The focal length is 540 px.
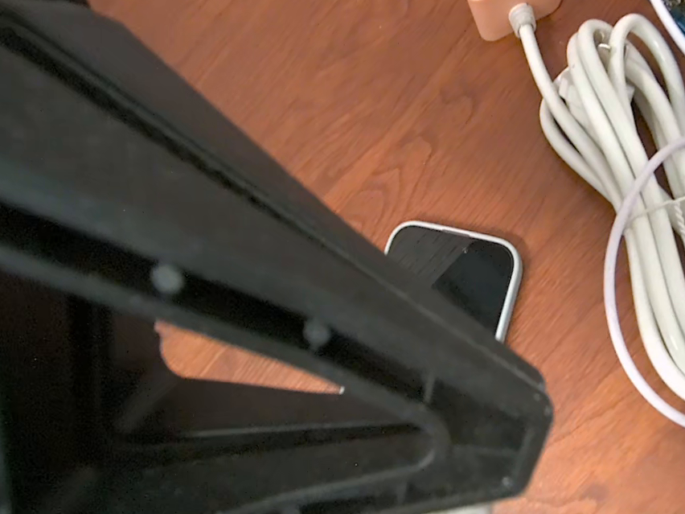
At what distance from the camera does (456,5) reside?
33.2 centimetres

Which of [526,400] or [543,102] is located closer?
[526,400]

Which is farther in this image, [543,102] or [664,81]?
[543,102]

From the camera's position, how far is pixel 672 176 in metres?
0.211

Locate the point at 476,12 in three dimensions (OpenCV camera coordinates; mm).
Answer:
(76, -126, 300)

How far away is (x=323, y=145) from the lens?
13.80 inches

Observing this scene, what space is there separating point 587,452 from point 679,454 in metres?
0.039

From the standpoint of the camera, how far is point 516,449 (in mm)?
72

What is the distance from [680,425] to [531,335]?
0.076 m

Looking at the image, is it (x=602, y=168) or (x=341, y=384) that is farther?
(x=602, y=168)

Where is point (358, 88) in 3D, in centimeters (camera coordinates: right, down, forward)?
(1.3, -9.7, 35.1)

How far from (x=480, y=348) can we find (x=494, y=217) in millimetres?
216

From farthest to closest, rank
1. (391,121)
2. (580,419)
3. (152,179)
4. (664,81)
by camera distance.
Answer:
(391,121) > (664,81) > (580,419) > (152,179)

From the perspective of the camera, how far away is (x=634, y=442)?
20.8 centimetres

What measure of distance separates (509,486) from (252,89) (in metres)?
0.362

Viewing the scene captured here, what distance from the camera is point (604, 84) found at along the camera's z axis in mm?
221

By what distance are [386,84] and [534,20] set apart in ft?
0.313

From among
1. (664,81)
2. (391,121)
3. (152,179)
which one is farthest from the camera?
(391,121)

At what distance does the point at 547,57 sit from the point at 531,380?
0.861 ft

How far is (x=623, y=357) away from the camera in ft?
0.618

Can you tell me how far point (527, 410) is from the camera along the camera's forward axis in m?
0.071

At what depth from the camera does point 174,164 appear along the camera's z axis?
6.0 centimetres

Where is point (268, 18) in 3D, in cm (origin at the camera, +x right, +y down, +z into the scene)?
(-4.6, -15.4, 41.3)
